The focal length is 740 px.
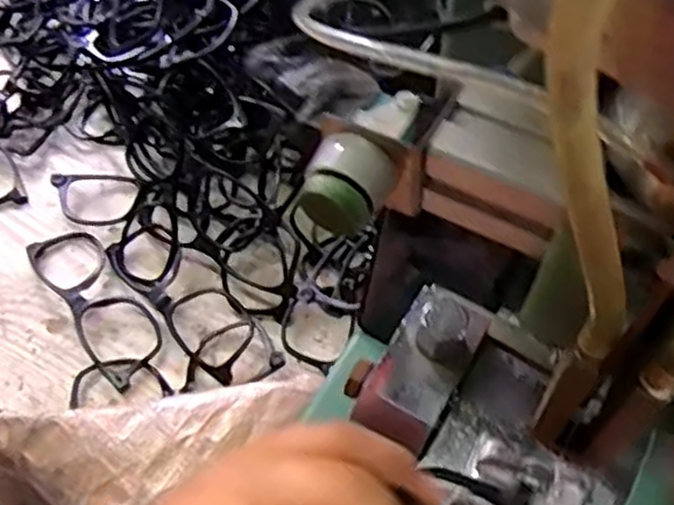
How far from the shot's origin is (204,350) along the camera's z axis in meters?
0.503

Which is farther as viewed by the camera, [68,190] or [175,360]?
[68,190]

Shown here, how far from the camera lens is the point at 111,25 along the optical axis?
538 millimetres

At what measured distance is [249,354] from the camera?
20.09 inches

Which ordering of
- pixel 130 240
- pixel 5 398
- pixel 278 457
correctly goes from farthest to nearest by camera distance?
pixel 130 240 → pixel 5 398 → pixel 278 457

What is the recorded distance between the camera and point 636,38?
0.450ft

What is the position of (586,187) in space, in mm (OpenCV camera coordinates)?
(49, -13, 143)

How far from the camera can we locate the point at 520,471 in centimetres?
26.7

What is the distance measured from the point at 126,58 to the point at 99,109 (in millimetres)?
124

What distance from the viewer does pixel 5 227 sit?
1.862 ft

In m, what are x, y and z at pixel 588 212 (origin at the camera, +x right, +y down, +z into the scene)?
(0.051, -0.008, 0.148)

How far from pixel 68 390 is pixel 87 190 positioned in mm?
168

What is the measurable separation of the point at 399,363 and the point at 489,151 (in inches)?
4.69

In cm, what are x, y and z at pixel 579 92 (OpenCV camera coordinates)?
(4.0, -2.7, 12.2)

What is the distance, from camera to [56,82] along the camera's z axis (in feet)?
2.011

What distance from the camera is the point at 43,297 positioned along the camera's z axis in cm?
53.6

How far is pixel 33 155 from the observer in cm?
60.0

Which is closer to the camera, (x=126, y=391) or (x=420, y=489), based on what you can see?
(x=420, y=489)

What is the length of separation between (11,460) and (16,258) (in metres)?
0.154

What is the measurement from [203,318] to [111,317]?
6.6cm

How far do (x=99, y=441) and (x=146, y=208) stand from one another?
180mm

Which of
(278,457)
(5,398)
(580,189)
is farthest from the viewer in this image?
(5,398)
